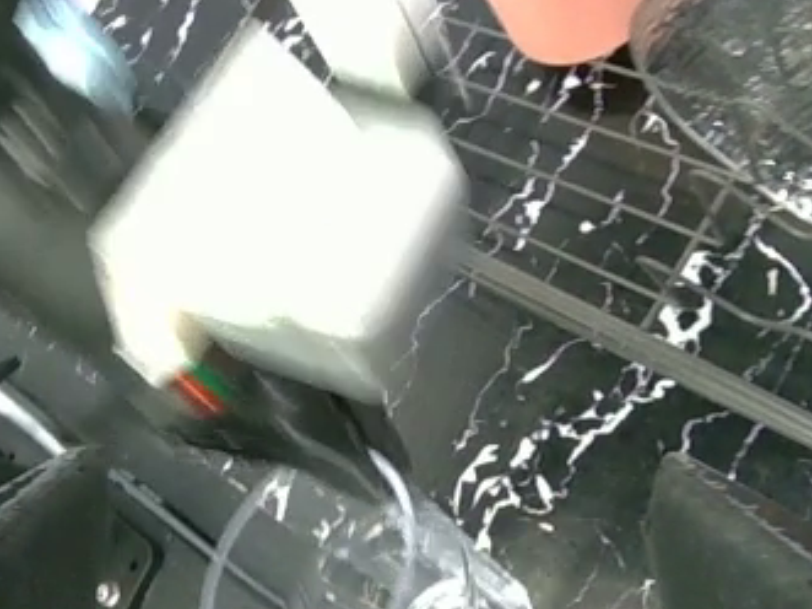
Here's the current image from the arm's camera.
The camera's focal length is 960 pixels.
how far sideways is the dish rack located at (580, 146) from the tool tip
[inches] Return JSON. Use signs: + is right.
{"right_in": 4.0}
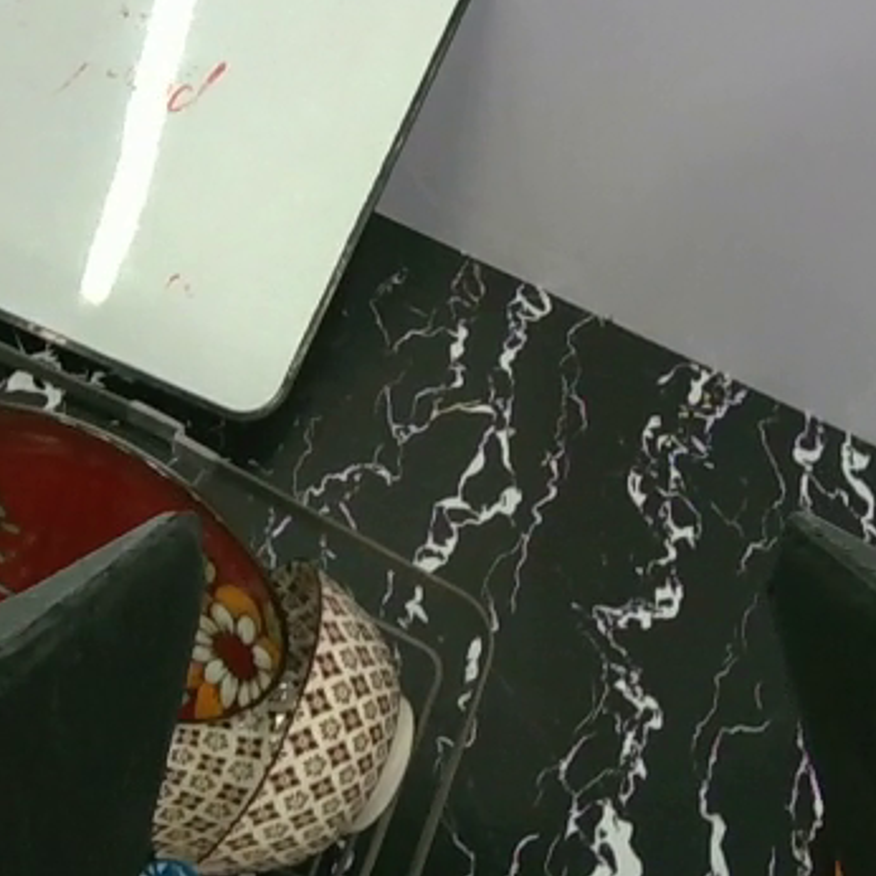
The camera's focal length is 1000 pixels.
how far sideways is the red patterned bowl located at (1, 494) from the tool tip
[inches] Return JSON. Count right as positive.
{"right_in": -6.9}
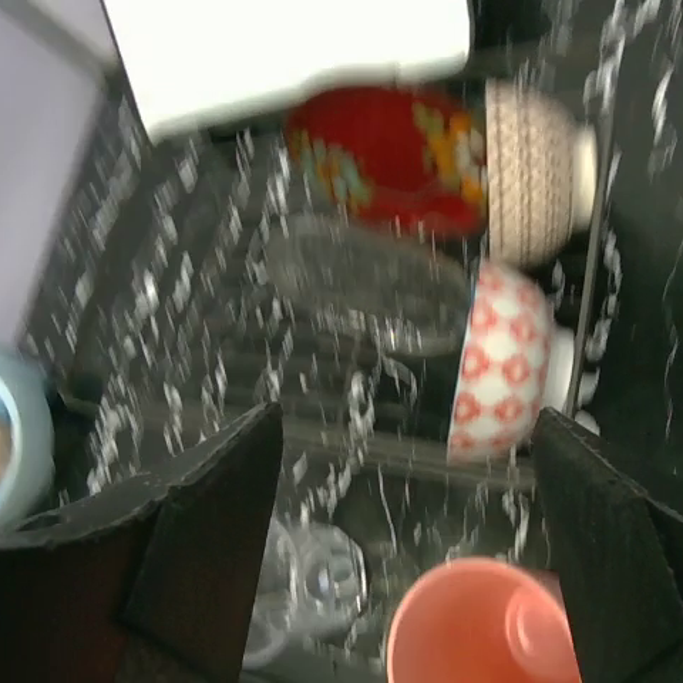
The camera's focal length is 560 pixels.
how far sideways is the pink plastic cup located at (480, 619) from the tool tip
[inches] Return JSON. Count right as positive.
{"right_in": 1.7}
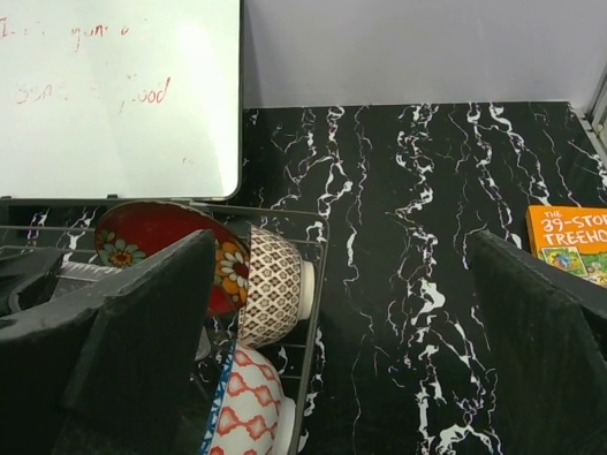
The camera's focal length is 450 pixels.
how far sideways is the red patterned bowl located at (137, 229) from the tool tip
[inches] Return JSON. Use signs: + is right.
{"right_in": -7.5}
